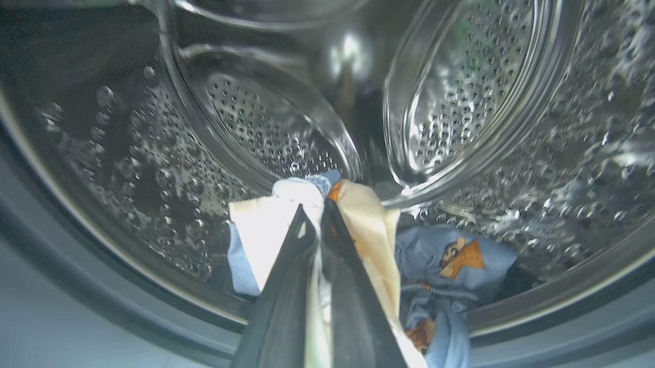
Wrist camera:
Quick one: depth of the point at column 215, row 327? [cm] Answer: Around 19.3 cm.
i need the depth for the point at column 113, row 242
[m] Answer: Around 0.170 m.
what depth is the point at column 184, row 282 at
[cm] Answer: Around 20.6 cm.
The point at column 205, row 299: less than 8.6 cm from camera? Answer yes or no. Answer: No.
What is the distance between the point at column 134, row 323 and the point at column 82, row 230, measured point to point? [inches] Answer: Around 2.7 in.
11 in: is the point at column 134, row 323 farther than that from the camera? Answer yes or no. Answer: No.
